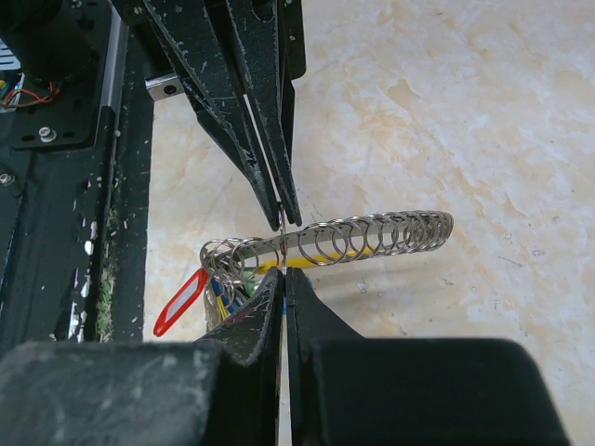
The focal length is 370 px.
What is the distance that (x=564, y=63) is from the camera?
1.240 feet

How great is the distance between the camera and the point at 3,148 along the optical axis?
317mm

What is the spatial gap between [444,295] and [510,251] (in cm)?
7.0

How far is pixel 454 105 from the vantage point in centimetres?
35.3

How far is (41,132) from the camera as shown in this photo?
31.4 cm

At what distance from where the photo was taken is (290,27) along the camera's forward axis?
159 millimetres

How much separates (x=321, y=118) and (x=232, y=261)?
0.22 metres

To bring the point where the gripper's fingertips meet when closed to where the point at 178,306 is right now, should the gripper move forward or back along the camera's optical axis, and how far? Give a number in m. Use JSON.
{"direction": "forward", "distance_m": 0.040}

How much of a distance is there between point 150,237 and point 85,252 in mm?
51

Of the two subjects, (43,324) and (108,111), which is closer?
(43,324)

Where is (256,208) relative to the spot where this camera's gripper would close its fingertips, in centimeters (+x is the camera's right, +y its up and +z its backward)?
(-3.1, 3.5, -15.5)

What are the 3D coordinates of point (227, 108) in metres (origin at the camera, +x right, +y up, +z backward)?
(-0.025, 0.043, -0.132)

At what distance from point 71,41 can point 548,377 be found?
47.3cm

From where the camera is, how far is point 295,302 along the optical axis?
10.2 cm

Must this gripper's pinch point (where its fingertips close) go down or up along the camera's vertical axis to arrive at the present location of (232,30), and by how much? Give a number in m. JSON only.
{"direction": "up", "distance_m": 0.088}

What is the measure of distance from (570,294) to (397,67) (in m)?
0.26

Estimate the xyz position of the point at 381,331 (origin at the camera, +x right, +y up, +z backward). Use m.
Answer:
(0.061, -0.076, -0.263)

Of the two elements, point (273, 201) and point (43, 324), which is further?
point (43, 324)

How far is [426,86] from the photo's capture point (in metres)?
0.36

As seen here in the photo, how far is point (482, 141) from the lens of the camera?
1.098ft

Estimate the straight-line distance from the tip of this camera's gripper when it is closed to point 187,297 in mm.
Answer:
69

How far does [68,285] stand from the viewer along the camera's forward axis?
10.76 inches

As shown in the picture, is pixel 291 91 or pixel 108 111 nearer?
pixel 291 91

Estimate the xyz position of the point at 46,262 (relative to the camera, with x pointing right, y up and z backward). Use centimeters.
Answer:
(-19.5, -2.8, -28.0)

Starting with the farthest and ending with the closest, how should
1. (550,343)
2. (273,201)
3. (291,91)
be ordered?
(550,343) > (291,91) > (273,201)

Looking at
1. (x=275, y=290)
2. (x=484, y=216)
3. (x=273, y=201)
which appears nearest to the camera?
(x=275, y=290)

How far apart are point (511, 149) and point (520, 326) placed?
163mm
